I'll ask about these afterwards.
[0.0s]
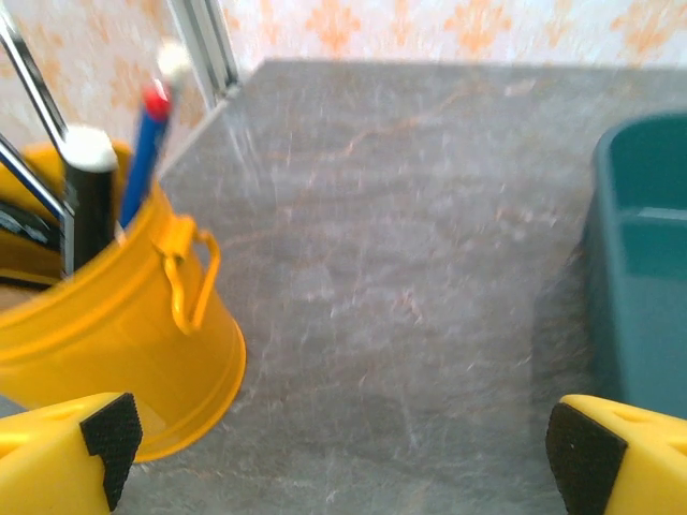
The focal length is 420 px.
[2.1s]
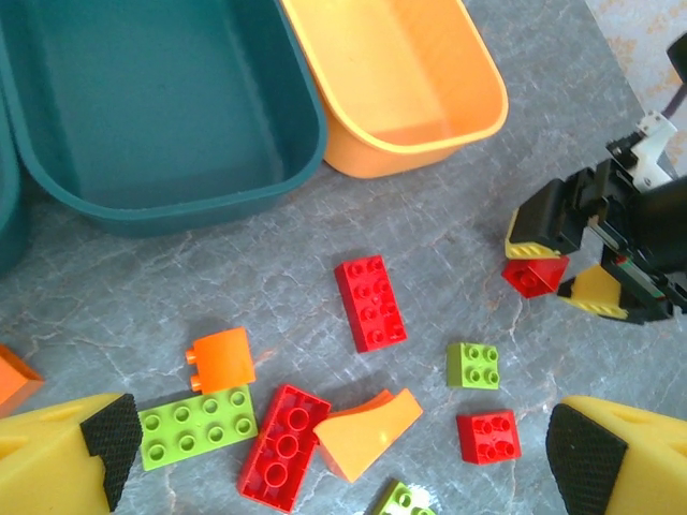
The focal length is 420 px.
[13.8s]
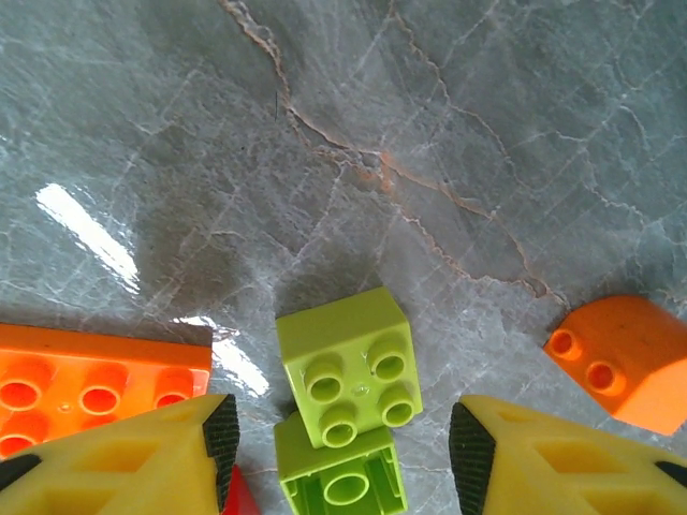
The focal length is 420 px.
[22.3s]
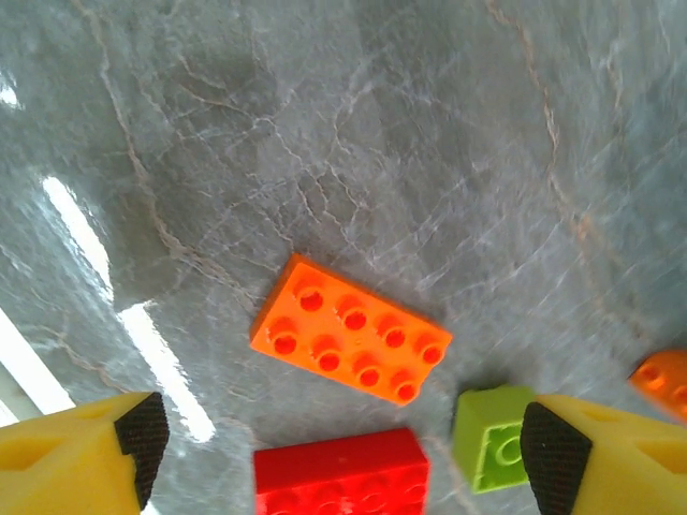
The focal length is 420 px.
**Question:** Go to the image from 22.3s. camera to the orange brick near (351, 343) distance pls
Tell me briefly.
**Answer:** Close to 13.8 centimeters.

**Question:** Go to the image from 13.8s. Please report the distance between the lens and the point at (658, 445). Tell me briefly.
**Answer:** 18.9 centimeters or so.

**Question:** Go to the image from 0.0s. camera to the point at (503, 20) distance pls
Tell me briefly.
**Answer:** Somewhere near 38.3 centimeters.

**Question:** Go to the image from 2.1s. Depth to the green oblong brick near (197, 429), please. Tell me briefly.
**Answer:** The depth is 24.1 centimeters.

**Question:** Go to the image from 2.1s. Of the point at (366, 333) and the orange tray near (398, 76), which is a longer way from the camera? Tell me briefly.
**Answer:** The orange tray near (398, 76).

